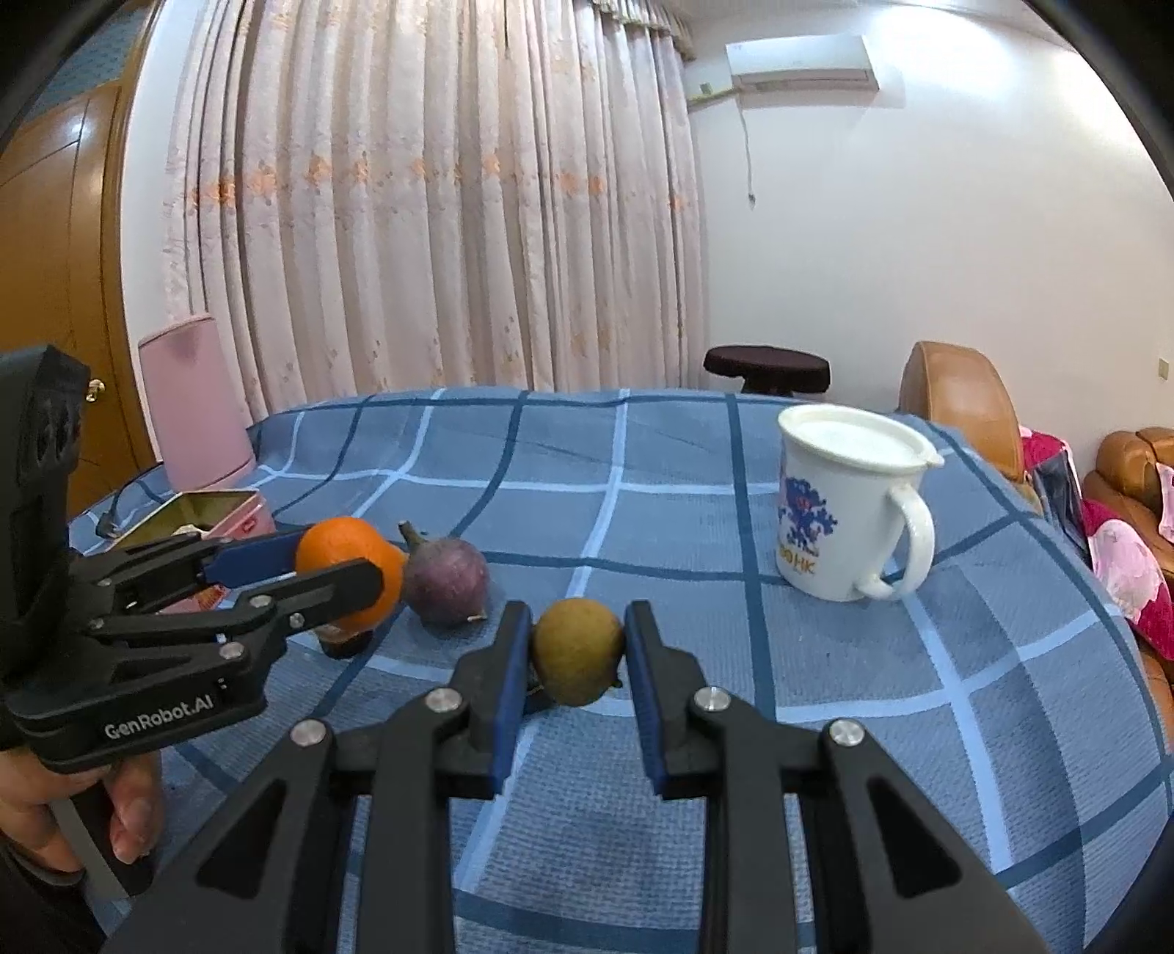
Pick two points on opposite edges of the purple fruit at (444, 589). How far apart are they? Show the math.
Actual size ≈ 4.7 cm
Opposite edges: (443, 538), (446, 626)
Size in the image = sqrt((446 - 443)^2 + (626 - 538)^2) = 88 px
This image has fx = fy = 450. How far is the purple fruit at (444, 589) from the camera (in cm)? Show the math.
Distance from the camera = focal length * actual size / size in the image = 450 * 4.7 / 88 = 24.0 cm
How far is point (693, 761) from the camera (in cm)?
6.5
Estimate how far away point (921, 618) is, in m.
0.194
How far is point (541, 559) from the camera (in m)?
0.291
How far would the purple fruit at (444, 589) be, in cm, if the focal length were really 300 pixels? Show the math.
Distance from the camera = focal length * actual size / size in the image = 300 * 4.7 / 88 = 16.0 cm
